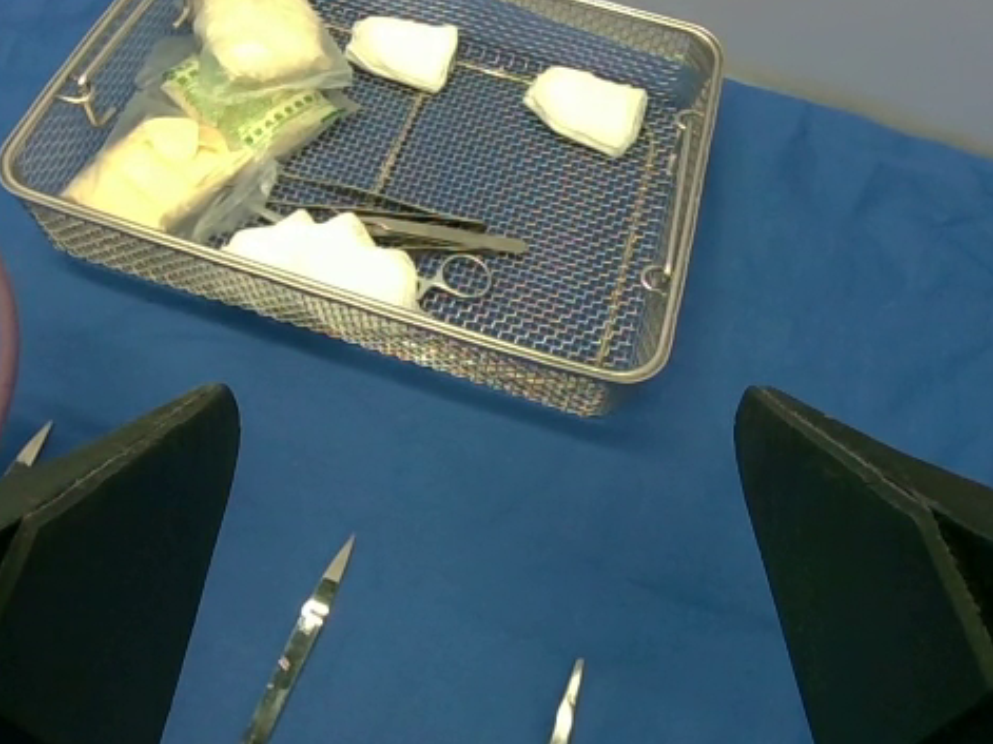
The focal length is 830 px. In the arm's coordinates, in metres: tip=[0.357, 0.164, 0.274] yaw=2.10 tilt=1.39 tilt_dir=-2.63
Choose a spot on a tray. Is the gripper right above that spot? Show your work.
Tray: pixel (578, 319)
Spot straight below the gripper: (440, 615)
Error right in the picture ≈ 0.075 m
Error up in the picture ≈ 0.159 m
Picture right, in the arm's axes = (cos(yaw), sin(yaw)) = (cos(2.10), sin(2.10)) = (-0.505, 0.863)
Picture up, in the arm's axes = (-sin(yaw), cos(yaw)) = (-0.863, -0.505)
Move = error right × picture right + error up × picture up = 0.075 × (-0.505, 0.863) + 0.159 × (-0.863, -0.505) = (-0.175, -0.016) m
Target = tip + move = (0.357, 0.164) + (-0.175, -0.016) = (0.182, 0.148) m
Distance to move = √((-0.175)² + (-0.016)²) = 0.176 m
Lined up (within 0.02 m)? 0.176 ≥ 0.02, so no
